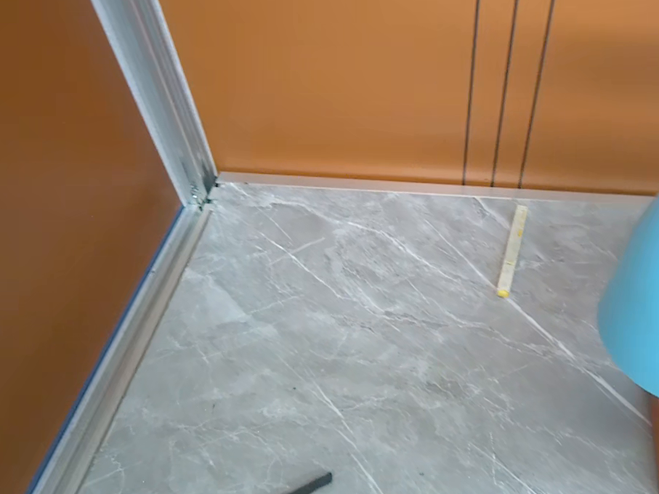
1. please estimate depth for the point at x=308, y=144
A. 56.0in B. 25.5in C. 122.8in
B. 25.5in
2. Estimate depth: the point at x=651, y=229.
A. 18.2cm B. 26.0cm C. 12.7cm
A. 18.2cm
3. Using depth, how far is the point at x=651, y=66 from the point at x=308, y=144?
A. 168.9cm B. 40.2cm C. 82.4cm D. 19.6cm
B. 40.2cm
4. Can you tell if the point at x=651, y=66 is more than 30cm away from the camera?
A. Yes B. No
A. Yes
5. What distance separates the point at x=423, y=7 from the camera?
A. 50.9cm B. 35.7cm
A. 50.9cm
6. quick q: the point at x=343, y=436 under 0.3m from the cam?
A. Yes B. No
B. No
